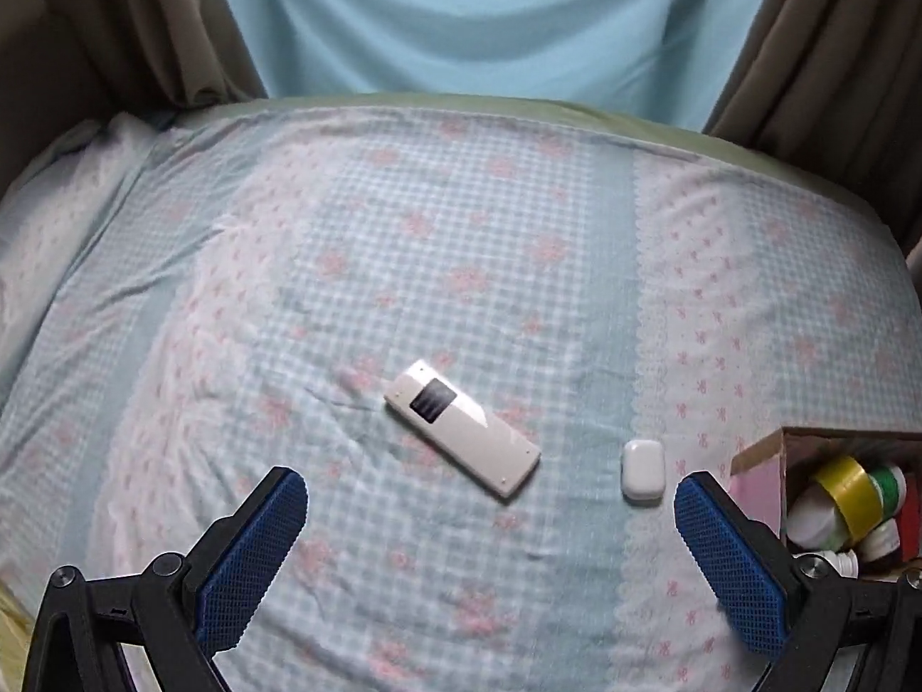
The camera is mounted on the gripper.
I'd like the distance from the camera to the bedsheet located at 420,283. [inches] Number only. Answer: 20.4
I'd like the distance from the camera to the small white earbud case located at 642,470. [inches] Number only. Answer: 16.0
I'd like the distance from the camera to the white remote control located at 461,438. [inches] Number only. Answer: 16.5
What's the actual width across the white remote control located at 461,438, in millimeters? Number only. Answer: 60
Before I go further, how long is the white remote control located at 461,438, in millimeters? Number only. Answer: 165
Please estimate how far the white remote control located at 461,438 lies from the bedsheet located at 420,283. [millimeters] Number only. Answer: 200
